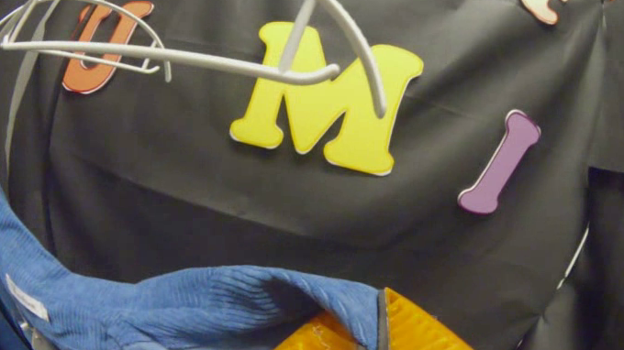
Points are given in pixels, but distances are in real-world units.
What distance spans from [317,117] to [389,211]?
267mm

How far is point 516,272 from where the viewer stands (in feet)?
1.982

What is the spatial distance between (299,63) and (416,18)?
0.285 meters

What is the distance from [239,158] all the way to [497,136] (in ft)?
1.886

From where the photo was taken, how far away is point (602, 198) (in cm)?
48.6

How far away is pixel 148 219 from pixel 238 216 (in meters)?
0.236

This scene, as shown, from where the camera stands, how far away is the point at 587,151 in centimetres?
54.6

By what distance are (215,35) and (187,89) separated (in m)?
0.148

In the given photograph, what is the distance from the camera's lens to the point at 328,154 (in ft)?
1.931

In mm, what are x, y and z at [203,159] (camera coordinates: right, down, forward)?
(-236, -36, 605)

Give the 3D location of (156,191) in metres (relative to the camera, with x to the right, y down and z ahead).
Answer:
(-0.362, 0.042, 0.611)

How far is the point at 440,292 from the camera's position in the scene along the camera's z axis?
626mm

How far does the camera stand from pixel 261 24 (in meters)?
0.563

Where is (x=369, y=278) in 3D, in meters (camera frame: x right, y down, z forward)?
(0.124, 0.269, 0.627)

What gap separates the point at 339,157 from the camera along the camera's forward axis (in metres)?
0.589

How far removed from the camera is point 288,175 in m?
0.602

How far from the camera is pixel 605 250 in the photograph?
0.443 m

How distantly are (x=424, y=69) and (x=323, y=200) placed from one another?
0.382 metres
